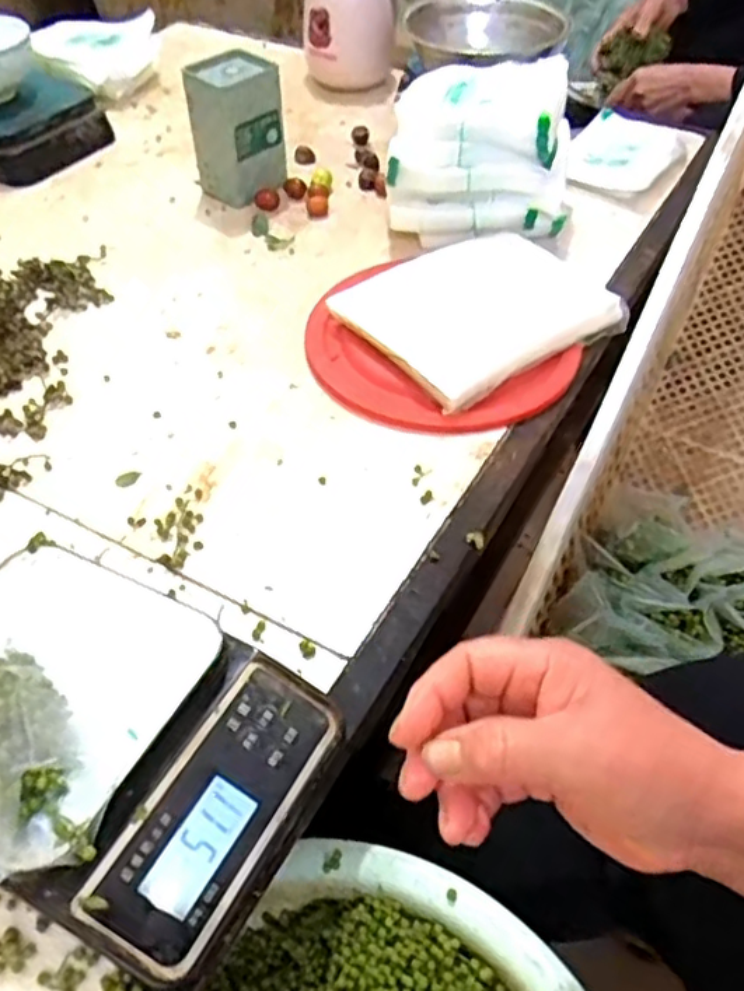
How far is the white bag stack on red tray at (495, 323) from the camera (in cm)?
67.5
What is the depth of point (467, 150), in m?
0.69
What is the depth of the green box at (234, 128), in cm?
80.7
